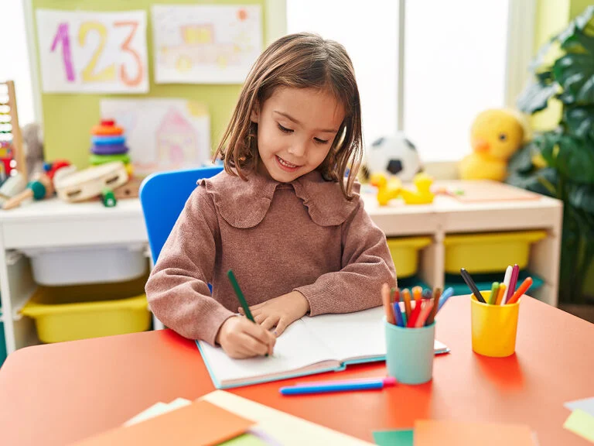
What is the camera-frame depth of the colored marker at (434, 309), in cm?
69.9
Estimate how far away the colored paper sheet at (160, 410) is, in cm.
63.8
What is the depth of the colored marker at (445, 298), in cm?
73.4
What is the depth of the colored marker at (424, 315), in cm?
69.8
